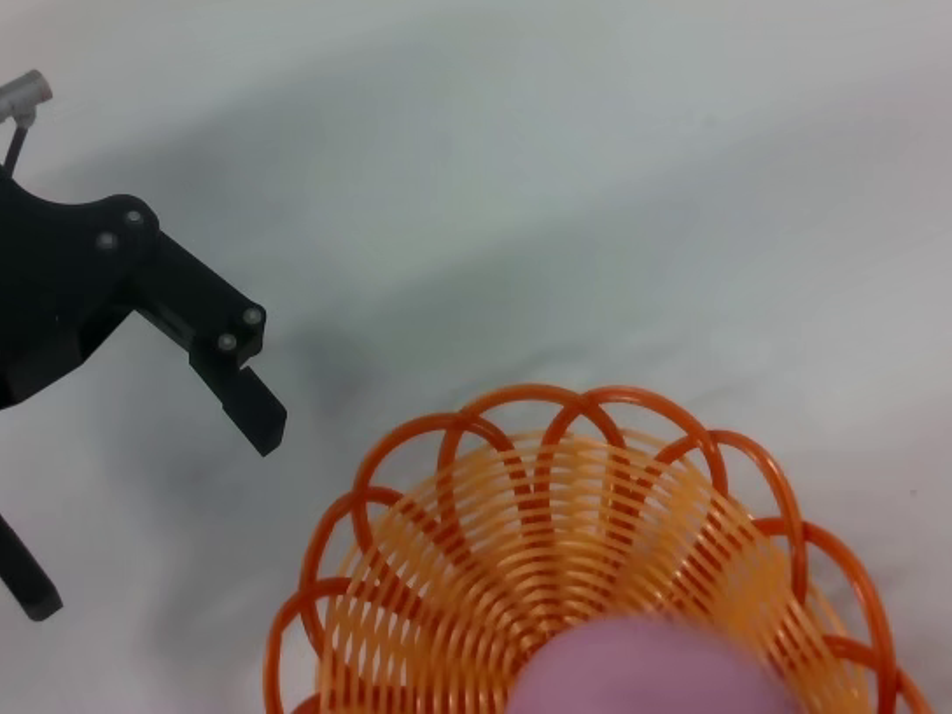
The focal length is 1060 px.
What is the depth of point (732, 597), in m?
0.232
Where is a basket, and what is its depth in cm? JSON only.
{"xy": [538, 534], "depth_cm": 26.0}
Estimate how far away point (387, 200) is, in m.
0.374
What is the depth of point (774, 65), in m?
0.356
